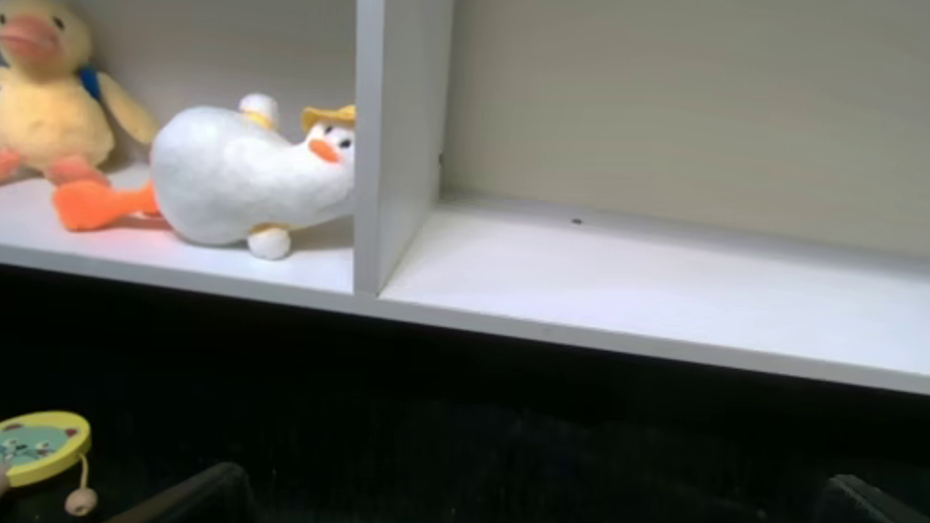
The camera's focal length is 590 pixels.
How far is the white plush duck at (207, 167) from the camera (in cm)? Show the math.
Actual span ≈ 7.4 cm
Edge pixels: (198, 242), (215, 108)
Apparent span = √((215 − 198)² + (242 − 108)²) = 135 px
Distance from the camera = focal length × actual span / apparent span = 590 × 7.4 / 135 = 32.3 cm
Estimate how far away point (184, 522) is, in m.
0.077
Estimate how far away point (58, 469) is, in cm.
29.1
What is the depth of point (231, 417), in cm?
35.2
